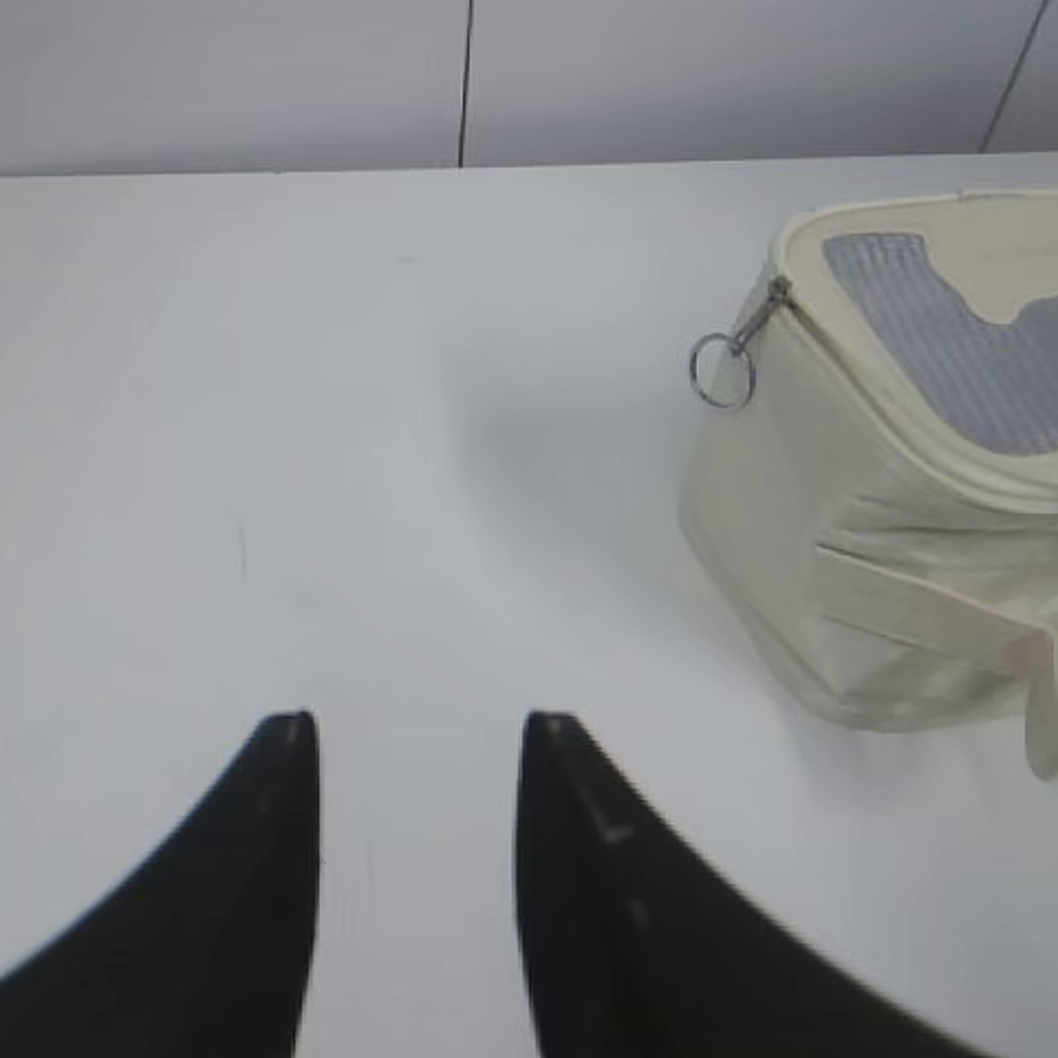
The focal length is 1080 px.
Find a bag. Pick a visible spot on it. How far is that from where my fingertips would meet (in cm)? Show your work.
Where the fingertips would meet: pixel (412, 778), depth: about 12.0 cm
Bag: pixel (889, 501), depth: about 34.3 cm
Ahead = object depth - fingertip depth = 34.3 - 12.0 = 22.3 cm
Right of the fingertips: about 15.4 cm
Down from the fingertips: about -2.9 cm
Distance = sqrt(ahead^2 + right^2 + down^2) = sqrt(22.3^2 + 15.4^2 + (-2.9)^2) = 27.3 cm
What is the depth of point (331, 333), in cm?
57.8
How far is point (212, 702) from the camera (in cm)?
41.8
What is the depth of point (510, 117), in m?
0.711
